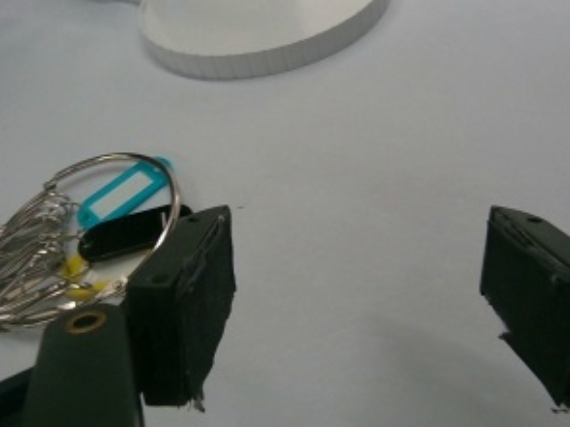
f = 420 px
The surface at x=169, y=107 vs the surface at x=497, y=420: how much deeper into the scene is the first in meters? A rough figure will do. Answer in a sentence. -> That's about 0.12 m.
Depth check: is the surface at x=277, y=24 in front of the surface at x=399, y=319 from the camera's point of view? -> no
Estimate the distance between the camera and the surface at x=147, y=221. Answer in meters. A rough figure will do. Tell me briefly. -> 0.18 m, roughly.
